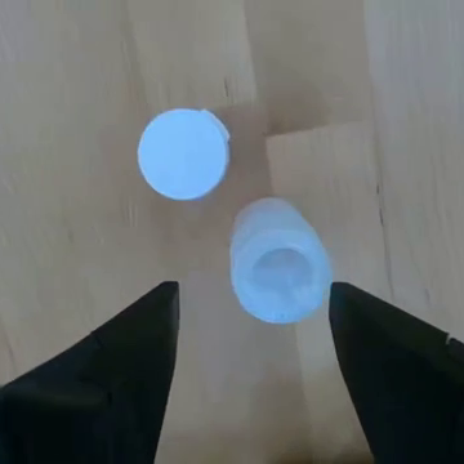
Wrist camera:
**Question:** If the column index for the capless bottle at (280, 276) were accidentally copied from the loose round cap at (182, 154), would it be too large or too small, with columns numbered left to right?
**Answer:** too small

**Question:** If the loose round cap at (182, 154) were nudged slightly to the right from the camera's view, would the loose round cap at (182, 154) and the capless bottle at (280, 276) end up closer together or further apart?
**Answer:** closer together

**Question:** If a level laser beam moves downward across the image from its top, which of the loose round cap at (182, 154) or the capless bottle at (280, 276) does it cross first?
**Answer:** the loose round cap

